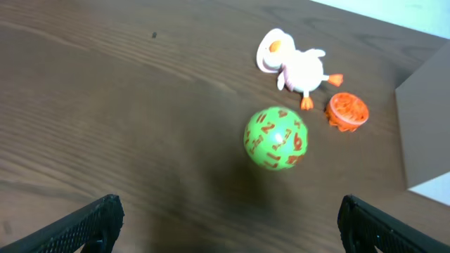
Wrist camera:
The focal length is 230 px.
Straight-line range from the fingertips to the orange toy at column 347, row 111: 261 mm.
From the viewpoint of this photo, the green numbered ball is 212 mm away.
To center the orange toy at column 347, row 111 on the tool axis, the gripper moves 158 mm right and 40 mm down.
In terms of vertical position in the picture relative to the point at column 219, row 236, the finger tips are further up.
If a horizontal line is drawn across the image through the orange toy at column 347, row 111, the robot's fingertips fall below it.
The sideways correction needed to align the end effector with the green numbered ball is 46 mm right.
